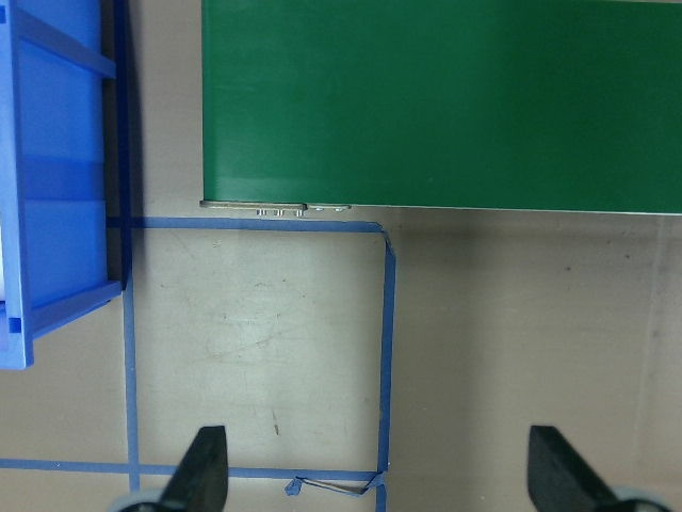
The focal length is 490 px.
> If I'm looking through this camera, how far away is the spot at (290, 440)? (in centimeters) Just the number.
47.1
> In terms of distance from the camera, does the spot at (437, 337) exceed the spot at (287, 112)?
yes
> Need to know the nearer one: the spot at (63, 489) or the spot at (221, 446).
spot at (221, 446)
